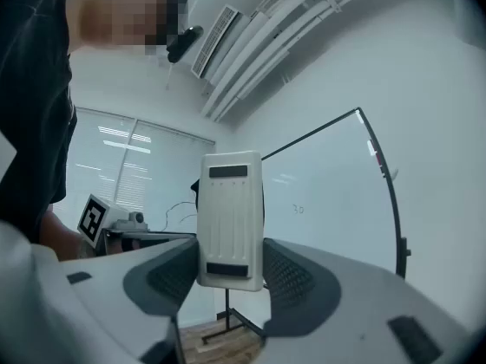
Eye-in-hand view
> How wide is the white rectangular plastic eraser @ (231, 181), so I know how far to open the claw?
4.8 cm.
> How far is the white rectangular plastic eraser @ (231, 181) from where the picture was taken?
9.7 cm.
